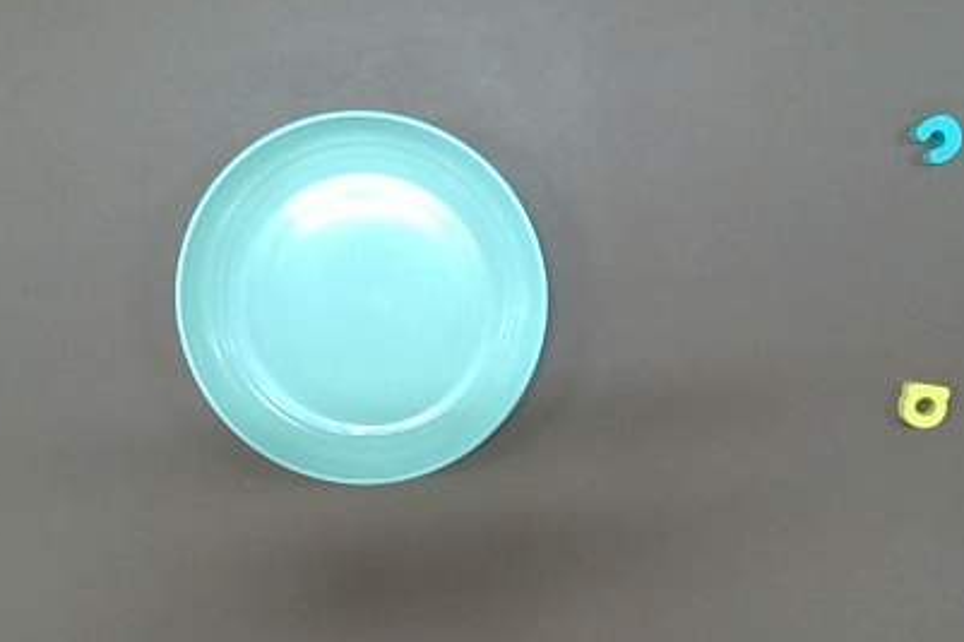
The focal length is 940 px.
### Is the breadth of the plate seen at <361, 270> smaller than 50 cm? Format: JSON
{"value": true}

